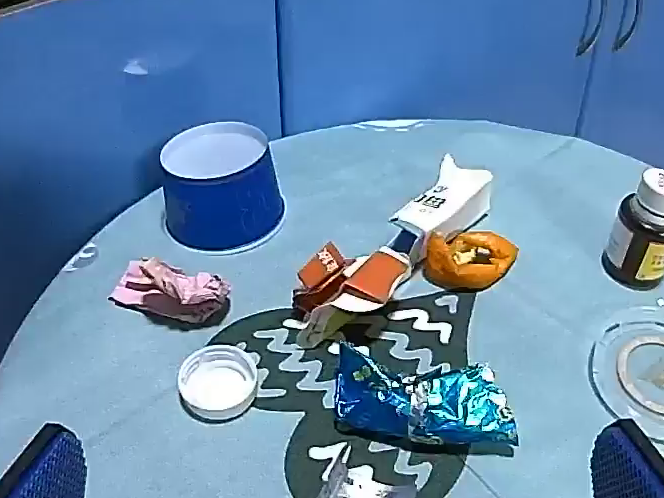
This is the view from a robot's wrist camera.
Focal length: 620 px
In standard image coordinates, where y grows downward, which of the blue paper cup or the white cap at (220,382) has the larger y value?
the white cap

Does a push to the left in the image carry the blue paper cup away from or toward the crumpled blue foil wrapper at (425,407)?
away from

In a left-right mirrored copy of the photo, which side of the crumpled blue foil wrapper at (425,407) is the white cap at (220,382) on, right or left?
right

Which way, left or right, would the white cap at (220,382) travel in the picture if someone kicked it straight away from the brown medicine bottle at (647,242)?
left

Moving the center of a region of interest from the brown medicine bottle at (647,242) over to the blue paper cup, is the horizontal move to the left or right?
left

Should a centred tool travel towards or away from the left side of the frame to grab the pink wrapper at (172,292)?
towards

